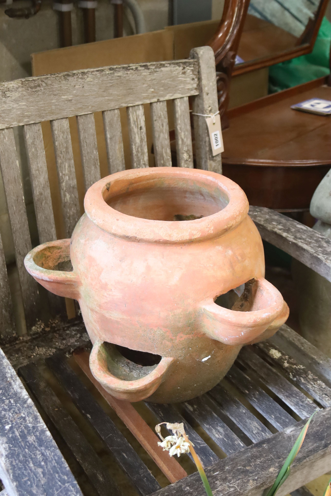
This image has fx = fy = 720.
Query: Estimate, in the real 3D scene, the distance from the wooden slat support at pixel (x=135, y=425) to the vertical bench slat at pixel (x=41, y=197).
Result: 45 centimeters
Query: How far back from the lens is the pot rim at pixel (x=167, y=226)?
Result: 111 centimeters
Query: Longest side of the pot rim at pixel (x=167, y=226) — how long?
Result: 26 centimeters
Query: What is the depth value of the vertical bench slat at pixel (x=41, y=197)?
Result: 133 centimeters
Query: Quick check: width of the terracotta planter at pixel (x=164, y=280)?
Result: 38 centimeters
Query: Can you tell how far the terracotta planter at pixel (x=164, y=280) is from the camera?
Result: 111 centimeters
